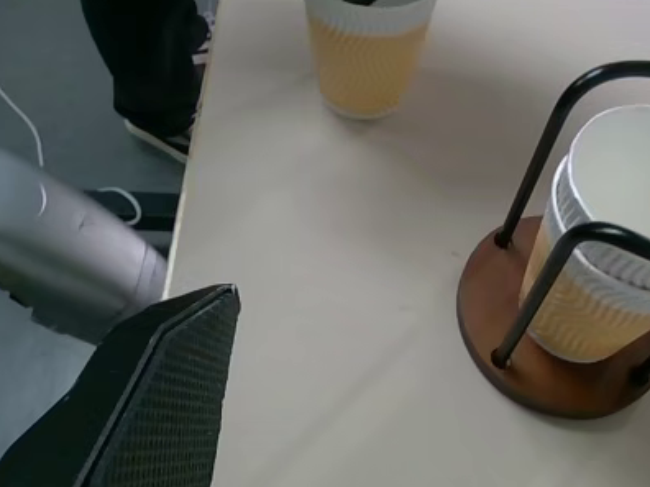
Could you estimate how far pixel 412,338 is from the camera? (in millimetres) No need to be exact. 309mm
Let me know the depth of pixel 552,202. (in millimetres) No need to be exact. 230mm
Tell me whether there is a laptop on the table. No, there isn't.
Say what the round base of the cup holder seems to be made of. It seems to be made of reddish-brown wood.
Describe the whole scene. A pale tabletop holds a tan and white paper cup near the top and more paper cups stacked in a holder with black rods and a round brown base on the right. A black textured gripper finger reaches in from the lower left, next to a silver-grey cylindrical part. Beyond the table's edge, a person's dark trouser leg and shoe can be seen on a grey floor.
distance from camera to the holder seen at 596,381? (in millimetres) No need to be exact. 272mm
